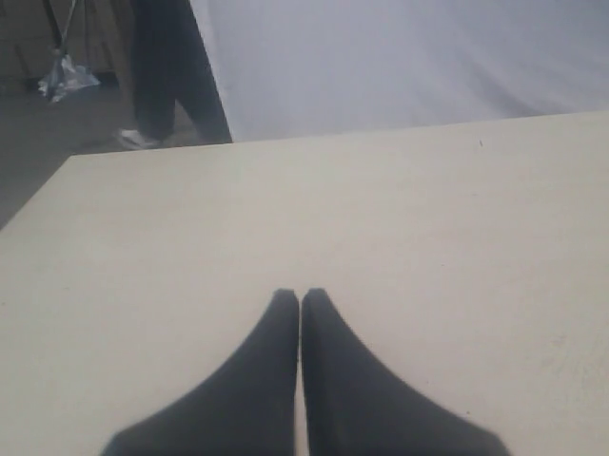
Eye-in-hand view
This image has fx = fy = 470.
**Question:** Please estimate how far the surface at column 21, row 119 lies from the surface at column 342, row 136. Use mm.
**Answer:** approx. 3136 millimeters

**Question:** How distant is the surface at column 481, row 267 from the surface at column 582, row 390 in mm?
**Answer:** approx. 126 millimeters

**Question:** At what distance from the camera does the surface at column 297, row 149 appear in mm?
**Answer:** approx. 638 millimeters

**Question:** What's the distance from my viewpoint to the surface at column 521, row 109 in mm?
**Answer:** approx. 1106 millimeters

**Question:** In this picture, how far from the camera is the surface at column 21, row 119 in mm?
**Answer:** approx. 3107 millimeters

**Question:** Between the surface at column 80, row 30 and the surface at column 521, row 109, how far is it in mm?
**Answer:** approx. 3097 millimeters

